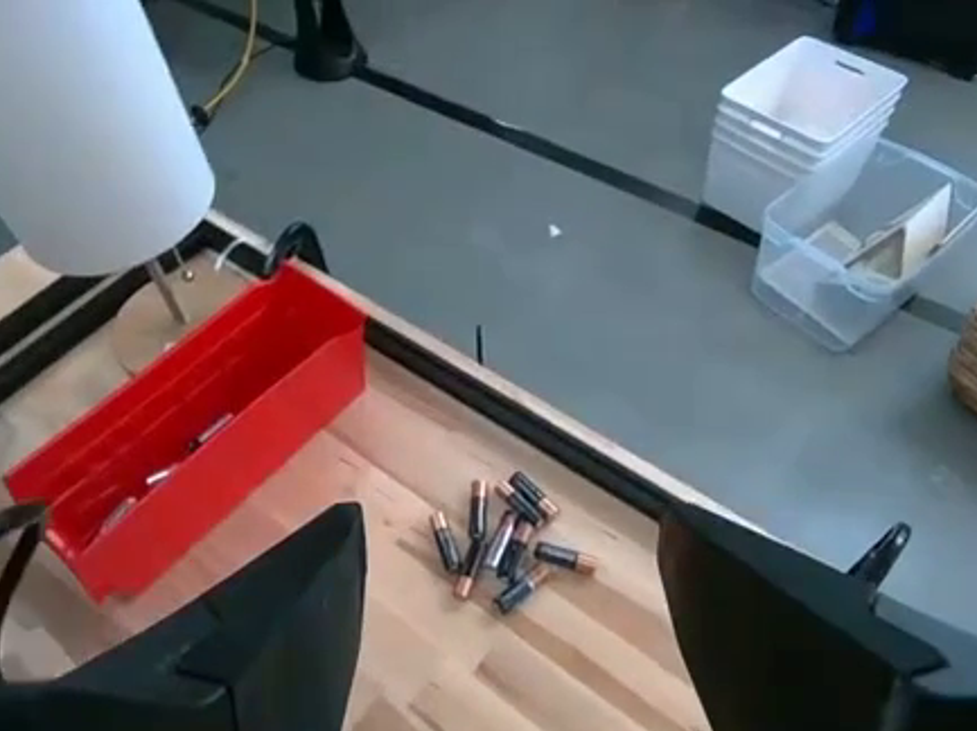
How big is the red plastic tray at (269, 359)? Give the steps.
Actual size ≈ 30.8 cm
Edge pixels: (54, 547), (360, 311)
Size in the image = √((360 - 54)² + (547 - 311)²) = 386 px
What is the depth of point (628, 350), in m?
1.81
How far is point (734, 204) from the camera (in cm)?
201.1
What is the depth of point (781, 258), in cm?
175.9
